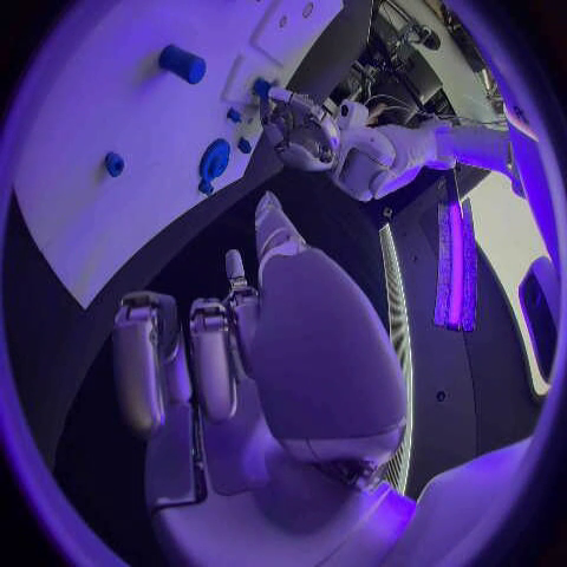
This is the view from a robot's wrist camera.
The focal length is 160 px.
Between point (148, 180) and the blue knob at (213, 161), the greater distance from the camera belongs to the blue knob at (213, 161).
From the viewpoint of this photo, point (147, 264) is 227 mm away.
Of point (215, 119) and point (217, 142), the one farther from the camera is point (217, 142).
